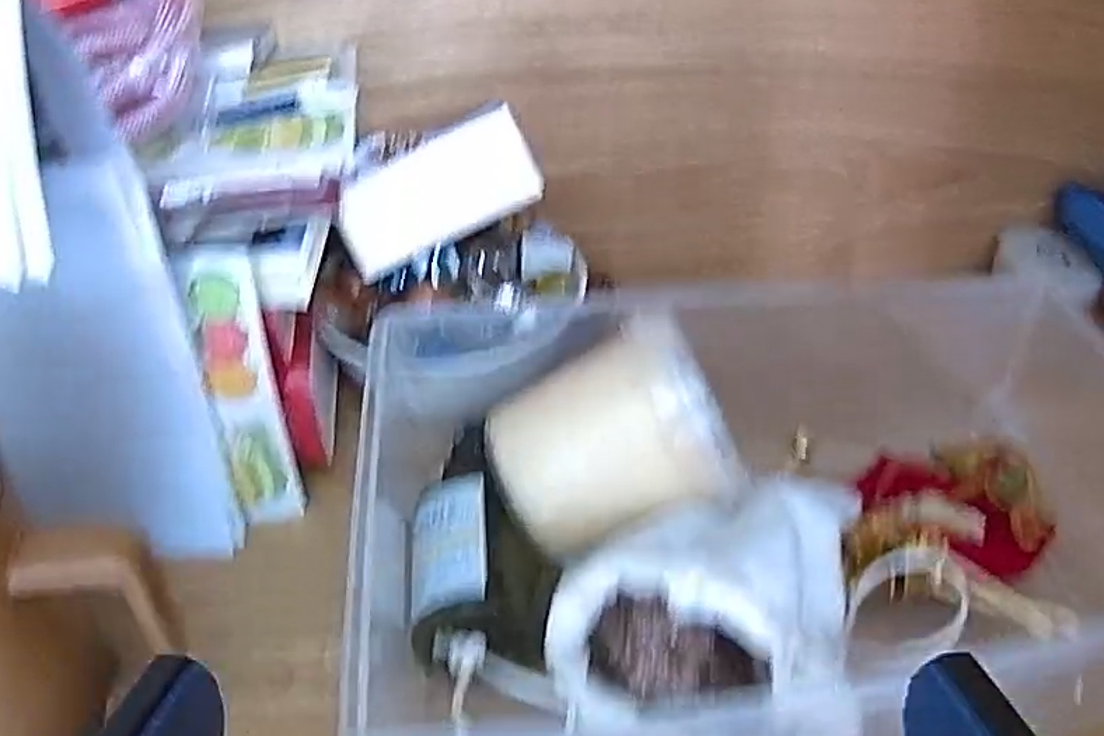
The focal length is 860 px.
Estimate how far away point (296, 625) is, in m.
0.28
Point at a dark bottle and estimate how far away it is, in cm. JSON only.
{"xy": [447, 557], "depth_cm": 24.4}
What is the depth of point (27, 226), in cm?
16.5
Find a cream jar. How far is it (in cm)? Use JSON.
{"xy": [611, 432], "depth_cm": 24.4}
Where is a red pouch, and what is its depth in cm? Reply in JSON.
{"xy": [964, 487], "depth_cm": 29.5}
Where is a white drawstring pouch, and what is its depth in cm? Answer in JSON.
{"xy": [690, 621], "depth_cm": 20.5}
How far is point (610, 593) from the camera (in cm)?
20.2
